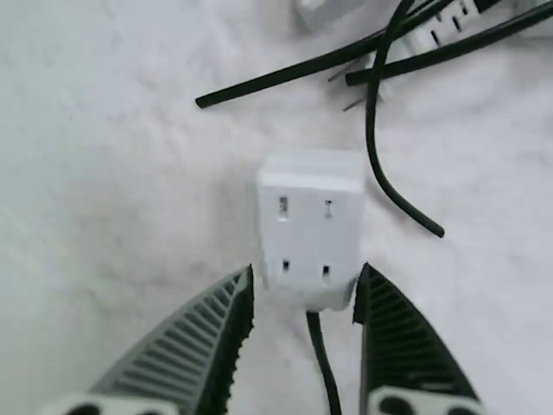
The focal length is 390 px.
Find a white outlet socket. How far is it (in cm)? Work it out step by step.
Location: (309, 225)
Opposite edges: (257, 230), (360, 230)
Span in the image = 360 - 257 = 103 px
Actual span ≈ 3.0 cm
Depth = focal length · actual span / span in the image = 390 · 3.0 / 103 = 11.4 cm
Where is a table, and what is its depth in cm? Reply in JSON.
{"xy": [104, 130], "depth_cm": 19.1}
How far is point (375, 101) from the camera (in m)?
0.150
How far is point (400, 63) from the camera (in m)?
0.143
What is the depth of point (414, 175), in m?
0.158
